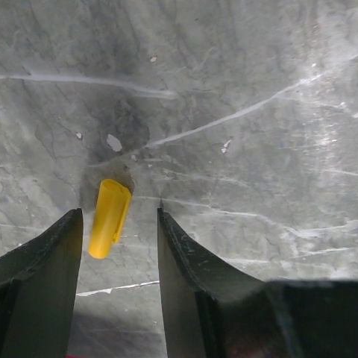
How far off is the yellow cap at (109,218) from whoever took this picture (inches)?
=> 5.9 in
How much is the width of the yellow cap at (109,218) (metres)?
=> 0.014 m
